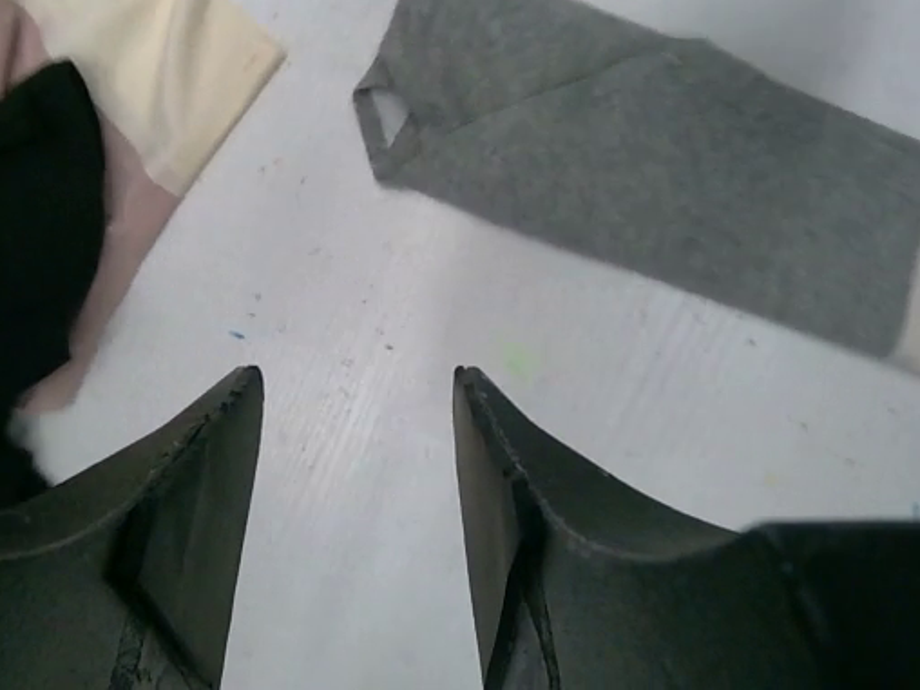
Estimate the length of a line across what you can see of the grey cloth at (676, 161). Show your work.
Physical span ≈ 21.3 cm
Opposite edges: (380, 50), (916, 252)
Apparent span = √((916 − 380)² + (252 − 50)²) = 573 px
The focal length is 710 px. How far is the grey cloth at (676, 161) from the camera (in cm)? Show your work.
Distance from the camera = focal length × physical span / apparent span = 710 × 21.3 / 573 = 26.4 cm
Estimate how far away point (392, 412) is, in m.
0.276
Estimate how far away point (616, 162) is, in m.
0.267
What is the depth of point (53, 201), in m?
0.272
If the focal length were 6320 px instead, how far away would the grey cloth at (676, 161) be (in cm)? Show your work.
Distance from the camera = focal length × physical span / apparent span = 6320 × 21.3 / 573 = 234.9 cm
